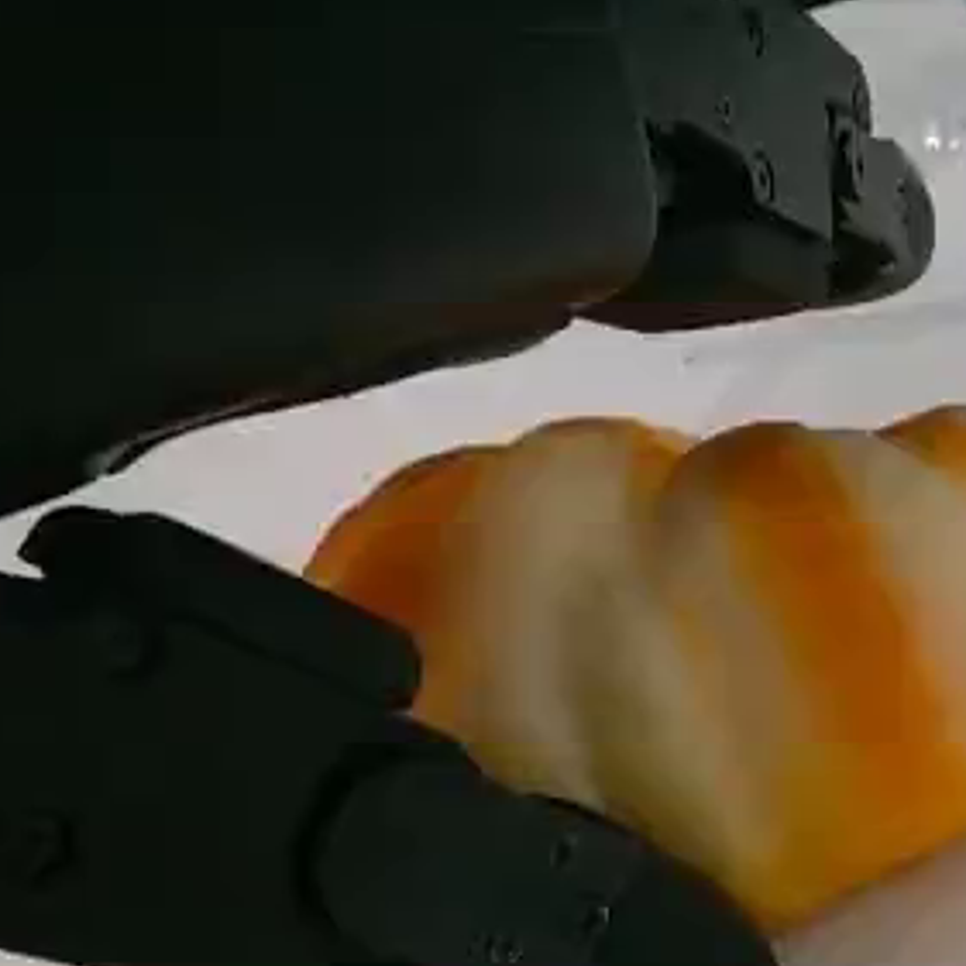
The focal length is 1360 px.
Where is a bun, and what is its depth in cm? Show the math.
Position in the image: (799, 637)
Opposite edges: (735, 429), (749, 914)
Size in pixels = sqrt((749 - 735)^2 + (914 - 429)^2) = 485 px
True size: about 5.0 cm
Distance = focal length * true size / size in pixels = 1360 * 5.0 / 485 = 14.0 cm
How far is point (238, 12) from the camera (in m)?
0.065
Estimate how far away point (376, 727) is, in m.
0.099
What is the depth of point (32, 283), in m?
0.060
